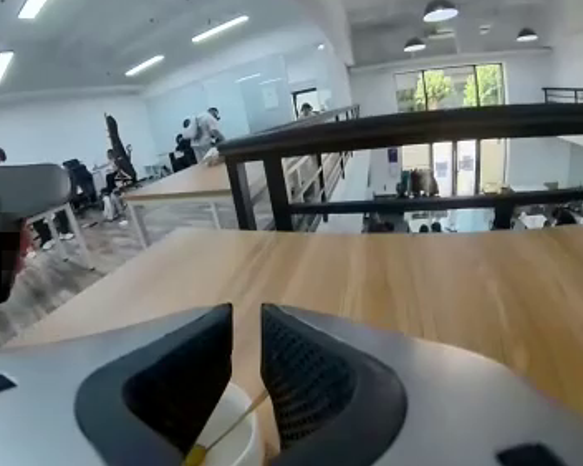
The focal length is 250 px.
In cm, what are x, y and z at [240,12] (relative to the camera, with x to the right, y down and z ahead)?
(-87.8, -449.1, 383.8)

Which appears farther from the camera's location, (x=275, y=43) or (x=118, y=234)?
(x=275, y=43)

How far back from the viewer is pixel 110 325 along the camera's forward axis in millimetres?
402

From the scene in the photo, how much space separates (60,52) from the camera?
3.08 m

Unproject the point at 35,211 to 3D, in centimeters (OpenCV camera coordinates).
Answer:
(-12.8, -0.5, 8.7)

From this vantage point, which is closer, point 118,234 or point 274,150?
point 274,150

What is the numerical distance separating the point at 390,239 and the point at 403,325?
25.4cm

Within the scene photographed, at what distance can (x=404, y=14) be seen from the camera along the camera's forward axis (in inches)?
172.02

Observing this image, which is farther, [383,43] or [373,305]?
[383,43]

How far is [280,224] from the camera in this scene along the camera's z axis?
0.81 metres

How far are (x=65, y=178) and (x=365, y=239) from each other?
22.90 inches

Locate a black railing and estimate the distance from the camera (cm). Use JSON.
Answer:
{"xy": [461, 121], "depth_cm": 51.2}

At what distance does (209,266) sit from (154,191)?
1.12 meters

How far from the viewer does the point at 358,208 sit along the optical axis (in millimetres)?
745

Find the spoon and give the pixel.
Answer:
(231, 428)

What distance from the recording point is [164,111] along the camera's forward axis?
5.12 metres

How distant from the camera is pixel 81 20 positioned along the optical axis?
97.14 inches

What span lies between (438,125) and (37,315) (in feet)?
9.36

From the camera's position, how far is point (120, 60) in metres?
4.32
